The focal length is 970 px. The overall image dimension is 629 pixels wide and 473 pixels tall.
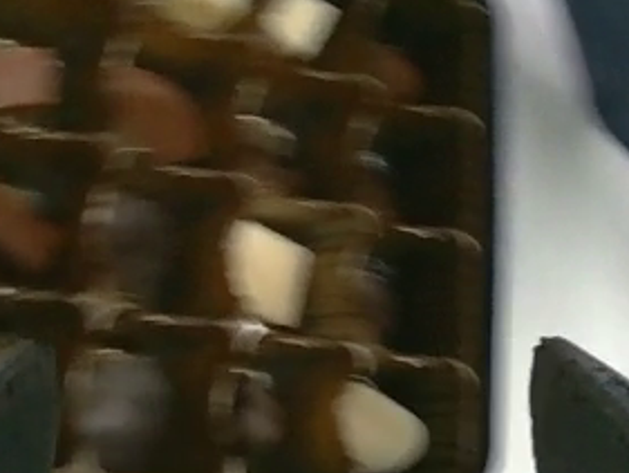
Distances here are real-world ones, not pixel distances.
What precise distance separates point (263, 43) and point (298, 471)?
127 mm

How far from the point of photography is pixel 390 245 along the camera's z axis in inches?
12.79

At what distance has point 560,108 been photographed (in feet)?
1.43

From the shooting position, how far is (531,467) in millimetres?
389

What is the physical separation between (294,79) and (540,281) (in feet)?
0.53

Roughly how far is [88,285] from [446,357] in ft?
0.41

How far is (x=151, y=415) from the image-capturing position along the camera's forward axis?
0.27 m

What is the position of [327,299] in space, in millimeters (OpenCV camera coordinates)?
(4, 20, 305)

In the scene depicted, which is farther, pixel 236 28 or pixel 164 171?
pixel 236 28

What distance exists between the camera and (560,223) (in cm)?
42.3

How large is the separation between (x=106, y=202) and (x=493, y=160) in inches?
5.23

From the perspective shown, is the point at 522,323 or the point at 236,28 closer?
the point at 236,28

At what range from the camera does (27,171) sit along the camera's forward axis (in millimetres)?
262

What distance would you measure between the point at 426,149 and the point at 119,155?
0.13 metres

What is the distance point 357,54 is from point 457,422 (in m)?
0.12

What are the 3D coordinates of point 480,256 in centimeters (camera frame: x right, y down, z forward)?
(5.4, 0.7, 31.9)

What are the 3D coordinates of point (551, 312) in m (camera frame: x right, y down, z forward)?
(0.100, 0.032, 0.411)

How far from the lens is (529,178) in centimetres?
41.6

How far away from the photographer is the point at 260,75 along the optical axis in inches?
11.59

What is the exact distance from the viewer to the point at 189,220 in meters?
0.29

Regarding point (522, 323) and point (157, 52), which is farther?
point (522, 323)

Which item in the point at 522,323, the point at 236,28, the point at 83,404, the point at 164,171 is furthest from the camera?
the point at 522,323

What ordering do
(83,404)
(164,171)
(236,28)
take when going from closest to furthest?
1. (83,404)
2. (164,171)
3. (236,28)
